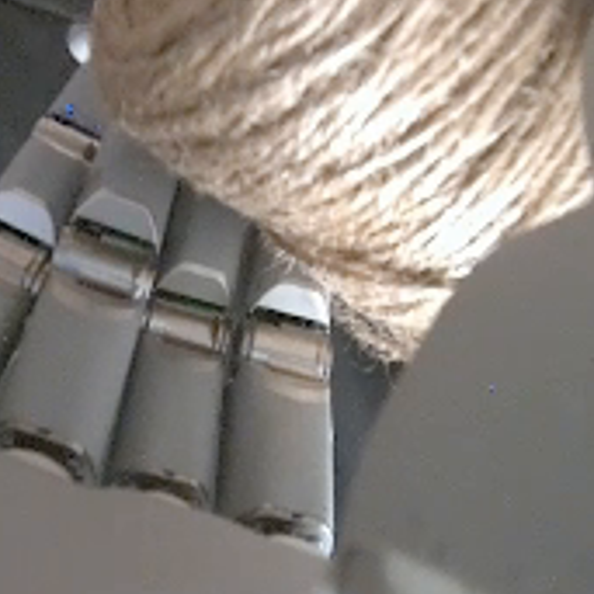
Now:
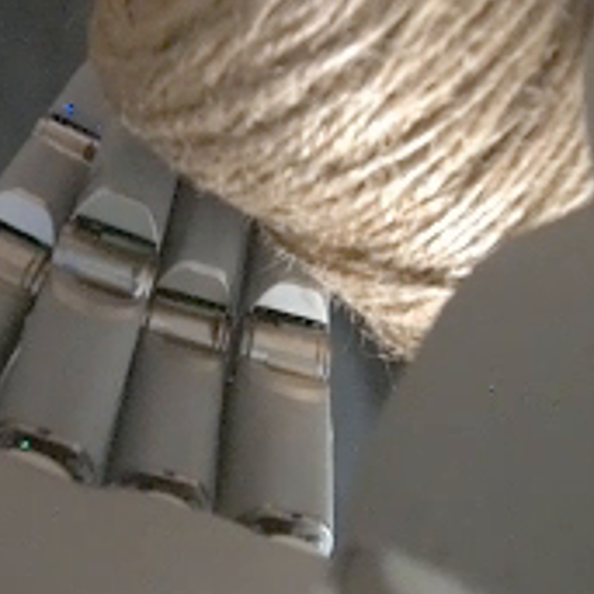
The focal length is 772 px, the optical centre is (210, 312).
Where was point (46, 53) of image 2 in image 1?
out of view
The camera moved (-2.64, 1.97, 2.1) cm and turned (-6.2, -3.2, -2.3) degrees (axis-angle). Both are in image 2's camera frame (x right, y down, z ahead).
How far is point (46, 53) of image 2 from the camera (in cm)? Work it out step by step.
Same point in image 1: out of view, so can't triangulate
Depth by eye ~ 52.8 cm
